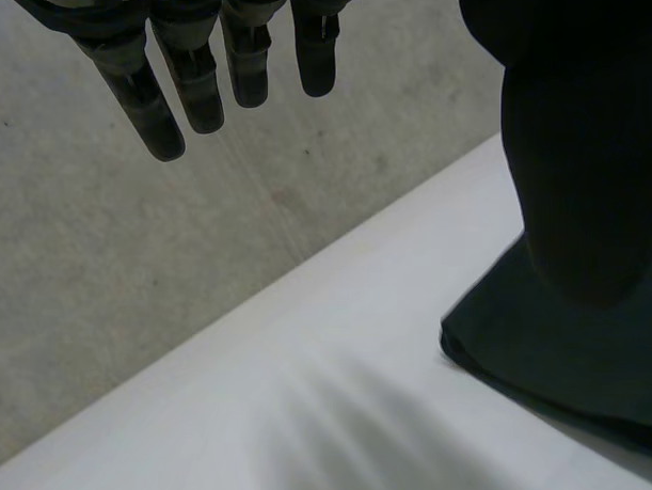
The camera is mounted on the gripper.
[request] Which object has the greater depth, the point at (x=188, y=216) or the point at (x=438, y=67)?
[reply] The point at (x=438, y=67)
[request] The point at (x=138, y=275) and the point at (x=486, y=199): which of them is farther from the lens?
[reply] The point at (x=138, y=275)
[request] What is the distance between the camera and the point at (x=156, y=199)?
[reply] About 60.7 centimeters
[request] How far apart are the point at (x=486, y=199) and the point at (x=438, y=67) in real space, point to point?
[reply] About 37.1 centimeters
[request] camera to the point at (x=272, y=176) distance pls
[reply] About 66.8 centimeters
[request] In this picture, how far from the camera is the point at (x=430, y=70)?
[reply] About 76.5 centimeters
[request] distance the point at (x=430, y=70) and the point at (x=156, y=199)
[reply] About 52.7 centimeters
